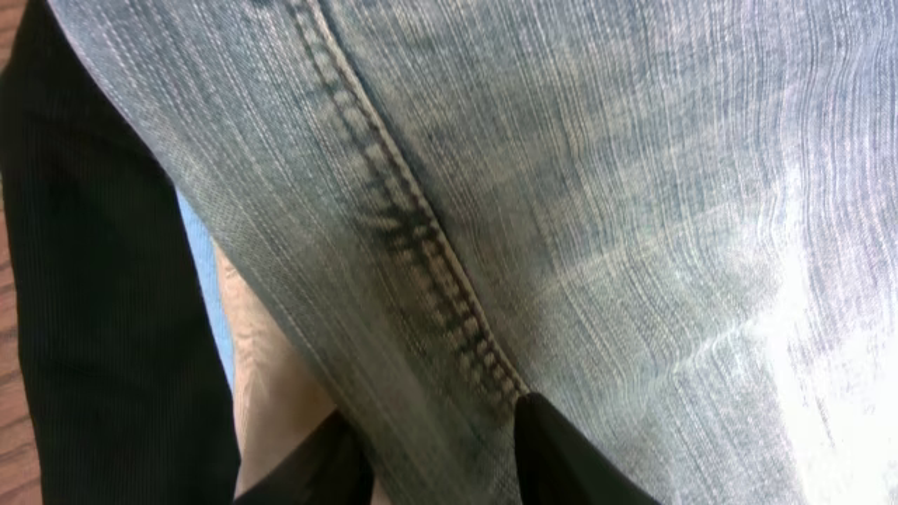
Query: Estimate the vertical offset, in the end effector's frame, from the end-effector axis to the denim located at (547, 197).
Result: up by 1.7 in
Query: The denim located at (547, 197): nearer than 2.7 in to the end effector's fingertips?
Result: yes
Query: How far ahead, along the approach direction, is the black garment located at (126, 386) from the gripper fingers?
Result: 0.9 in
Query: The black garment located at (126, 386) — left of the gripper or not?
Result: yes
